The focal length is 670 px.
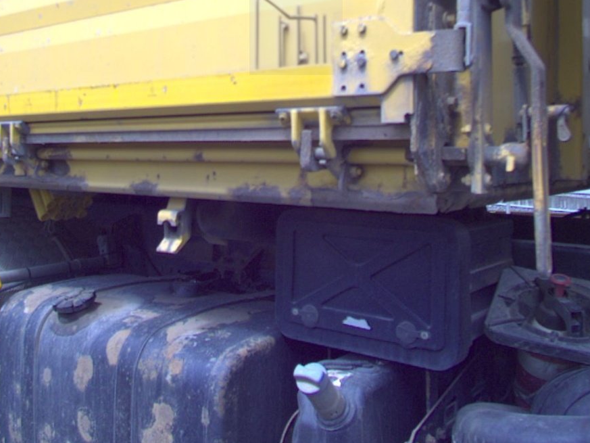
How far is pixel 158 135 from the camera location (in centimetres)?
170

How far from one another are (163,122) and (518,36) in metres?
0.75

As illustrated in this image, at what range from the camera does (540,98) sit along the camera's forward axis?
127cm

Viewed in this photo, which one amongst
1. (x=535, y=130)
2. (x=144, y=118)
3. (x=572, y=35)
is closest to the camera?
(x=572, y=35)

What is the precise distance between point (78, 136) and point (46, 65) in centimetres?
47

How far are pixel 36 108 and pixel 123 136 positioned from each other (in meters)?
0.49

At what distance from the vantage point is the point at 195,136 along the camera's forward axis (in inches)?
55.5

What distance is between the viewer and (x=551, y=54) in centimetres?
127

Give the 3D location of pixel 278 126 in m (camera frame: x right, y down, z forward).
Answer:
(-0.04, -0.19, 1.40)

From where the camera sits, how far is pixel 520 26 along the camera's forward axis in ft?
4.30

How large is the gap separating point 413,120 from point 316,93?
17cm

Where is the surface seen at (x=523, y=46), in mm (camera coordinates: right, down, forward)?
(423, -321, 1302)

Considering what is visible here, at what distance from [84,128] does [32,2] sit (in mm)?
565

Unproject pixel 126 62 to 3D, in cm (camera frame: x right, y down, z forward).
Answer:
(-38, -35, 147)

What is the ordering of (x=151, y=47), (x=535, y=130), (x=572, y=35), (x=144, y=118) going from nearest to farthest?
(x=572, y=35)
(x=535, y=130)
(x=151, y=47)
(x=144, y=118)

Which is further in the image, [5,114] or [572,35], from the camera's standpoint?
[5,114]

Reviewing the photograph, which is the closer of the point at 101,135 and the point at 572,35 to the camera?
the point at 572,35

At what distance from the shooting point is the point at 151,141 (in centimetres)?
150

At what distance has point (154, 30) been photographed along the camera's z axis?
1.43 metres

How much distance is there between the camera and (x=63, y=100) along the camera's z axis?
4.95ft

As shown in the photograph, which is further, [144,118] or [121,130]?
[144,118]

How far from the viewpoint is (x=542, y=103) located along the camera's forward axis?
48.9 inches

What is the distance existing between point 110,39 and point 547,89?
1.12m
